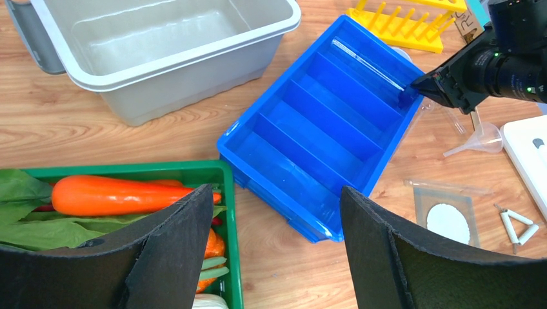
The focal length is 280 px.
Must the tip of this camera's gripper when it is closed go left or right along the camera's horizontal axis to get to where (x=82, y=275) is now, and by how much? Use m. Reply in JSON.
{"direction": "left", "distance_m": 0.033}

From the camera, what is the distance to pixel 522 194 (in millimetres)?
549

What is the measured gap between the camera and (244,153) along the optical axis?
0.43 meters

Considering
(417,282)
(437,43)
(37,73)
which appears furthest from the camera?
(437,43)

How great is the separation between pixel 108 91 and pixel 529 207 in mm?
741

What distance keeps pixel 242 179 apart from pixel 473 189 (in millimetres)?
442

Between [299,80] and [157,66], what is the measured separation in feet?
0.90

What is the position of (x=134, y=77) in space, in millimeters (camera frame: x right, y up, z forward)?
(-149, 83, 287)

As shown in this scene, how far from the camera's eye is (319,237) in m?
0.36

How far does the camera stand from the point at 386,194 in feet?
1.56

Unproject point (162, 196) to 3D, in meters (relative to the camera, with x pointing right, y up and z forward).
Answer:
(-0.133, -0.045, 0.320)

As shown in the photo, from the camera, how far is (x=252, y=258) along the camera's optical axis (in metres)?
0.39

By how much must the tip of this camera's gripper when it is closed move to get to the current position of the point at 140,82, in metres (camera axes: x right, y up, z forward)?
(-0.151, 0.101, 0.158)

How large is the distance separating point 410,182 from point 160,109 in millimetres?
430

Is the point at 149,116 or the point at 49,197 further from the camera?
the point at 149,116

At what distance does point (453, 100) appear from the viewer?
383 mm

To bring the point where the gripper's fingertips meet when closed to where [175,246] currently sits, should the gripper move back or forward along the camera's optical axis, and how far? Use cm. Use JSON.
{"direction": "back", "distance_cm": 5.7}

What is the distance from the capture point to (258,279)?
37.8cm

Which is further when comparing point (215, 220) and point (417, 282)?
point (215, 220)

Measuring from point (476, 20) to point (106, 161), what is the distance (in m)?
0.83

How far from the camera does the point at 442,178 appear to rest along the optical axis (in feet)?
1.69

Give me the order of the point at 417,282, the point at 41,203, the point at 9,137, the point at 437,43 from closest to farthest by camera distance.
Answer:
the point at 417,282 → the point at 41,203 → the point at 9,137 → the point at 437,43

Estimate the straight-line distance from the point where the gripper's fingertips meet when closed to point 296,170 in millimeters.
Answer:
296

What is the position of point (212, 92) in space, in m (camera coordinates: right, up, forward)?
(-0.105, 0.103, 0.442)

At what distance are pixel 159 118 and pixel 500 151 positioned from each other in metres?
0.67

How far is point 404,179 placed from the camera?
0.49 meters

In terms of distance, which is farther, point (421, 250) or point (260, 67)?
point (260, 67)
